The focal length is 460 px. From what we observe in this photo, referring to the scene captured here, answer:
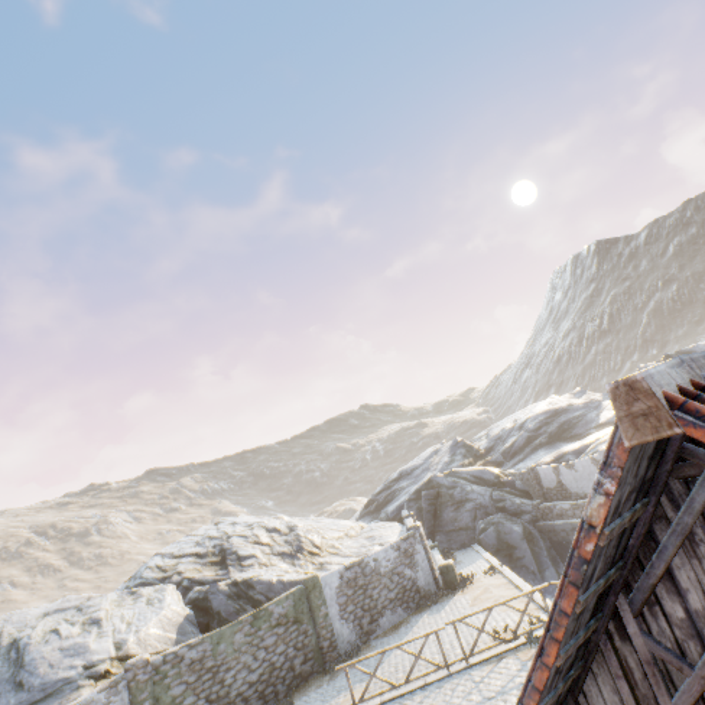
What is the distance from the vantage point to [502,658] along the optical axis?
14.0m

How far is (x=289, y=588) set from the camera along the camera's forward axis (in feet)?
69.9

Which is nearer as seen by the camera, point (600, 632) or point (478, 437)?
point (600, 632)

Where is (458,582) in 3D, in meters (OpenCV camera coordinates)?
(5.08, 10.72, 22.13)

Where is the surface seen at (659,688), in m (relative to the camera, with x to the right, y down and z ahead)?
(1.99, 2.15, 3.00)

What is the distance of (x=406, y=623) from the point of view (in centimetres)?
2031

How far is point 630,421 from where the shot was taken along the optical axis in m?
2.27

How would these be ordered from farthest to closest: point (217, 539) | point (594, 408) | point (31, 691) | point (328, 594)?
point (594, 408) > point (217, 539) > point (328, 594) > point (31, 691)

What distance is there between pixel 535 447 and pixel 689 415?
39.8 meters

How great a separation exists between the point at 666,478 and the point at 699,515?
25 centimetres

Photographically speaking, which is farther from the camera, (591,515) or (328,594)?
(328,594)

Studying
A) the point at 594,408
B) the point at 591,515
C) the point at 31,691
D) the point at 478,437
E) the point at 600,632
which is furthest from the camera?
the point at 478,437

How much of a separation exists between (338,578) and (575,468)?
15424 millimetres

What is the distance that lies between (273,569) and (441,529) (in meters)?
13.1

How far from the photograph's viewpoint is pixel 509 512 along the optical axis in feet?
98.4

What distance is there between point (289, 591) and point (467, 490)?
1632 centimetres

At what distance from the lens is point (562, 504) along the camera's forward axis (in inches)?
1070

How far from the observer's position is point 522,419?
43.0m

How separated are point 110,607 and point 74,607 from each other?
206 cm

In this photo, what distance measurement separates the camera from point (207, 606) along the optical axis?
21340 millimetres

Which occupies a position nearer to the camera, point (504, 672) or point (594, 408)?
point (504, 672)

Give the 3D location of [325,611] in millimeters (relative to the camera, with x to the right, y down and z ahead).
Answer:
(-937, 10306, 19455)

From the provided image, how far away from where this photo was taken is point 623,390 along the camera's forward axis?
2282mm
